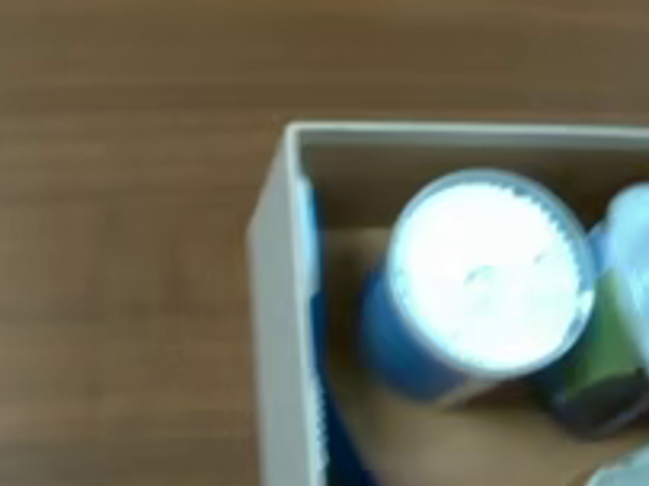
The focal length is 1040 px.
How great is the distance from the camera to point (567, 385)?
0.430 meters

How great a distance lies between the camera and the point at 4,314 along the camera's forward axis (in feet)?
1.423

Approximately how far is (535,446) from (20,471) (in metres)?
0.217

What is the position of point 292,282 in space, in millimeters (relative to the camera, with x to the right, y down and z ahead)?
(-11, 14, 366)

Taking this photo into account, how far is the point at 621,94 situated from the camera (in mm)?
530

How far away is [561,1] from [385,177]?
7.47 inches

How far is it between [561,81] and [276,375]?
231mm

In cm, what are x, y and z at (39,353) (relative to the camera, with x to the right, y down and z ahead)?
(-11.8, 4.6, 43.0)

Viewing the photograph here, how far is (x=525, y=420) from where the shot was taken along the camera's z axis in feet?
1.505

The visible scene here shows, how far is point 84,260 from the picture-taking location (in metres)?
0.448

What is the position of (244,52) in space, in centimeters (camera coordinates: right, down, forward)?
(-3.8, -9.2, 49.8)

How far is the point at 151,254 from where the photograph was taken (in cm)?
45.5

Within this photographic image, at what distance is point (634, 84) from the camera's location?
0.535 meters

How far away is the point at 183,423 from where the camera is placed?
16.99 inches

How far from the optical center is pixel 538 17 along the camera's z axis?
0.538 meters

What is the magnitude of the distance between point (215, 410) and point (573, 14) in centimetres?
28.0
